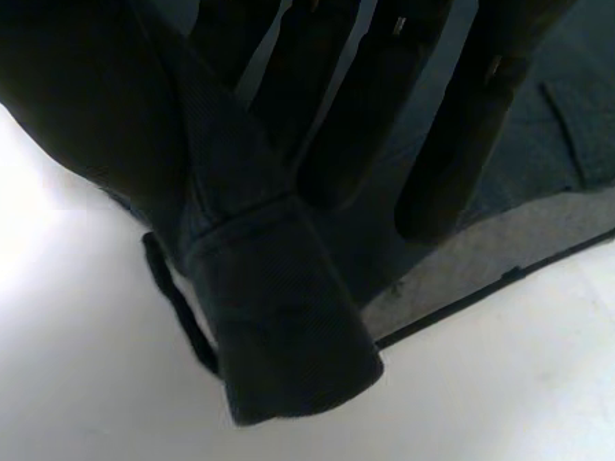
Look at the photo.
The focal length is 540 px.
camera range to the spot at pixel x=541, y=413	8.0 inches
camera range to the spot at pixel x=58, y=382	5.8 inches
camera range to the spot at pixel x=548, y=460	7.7 inches
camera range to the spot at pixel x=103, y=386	5.9 inches
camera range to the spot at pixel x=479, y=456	7.4 inches
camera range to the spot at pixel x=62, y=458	5.6 inches
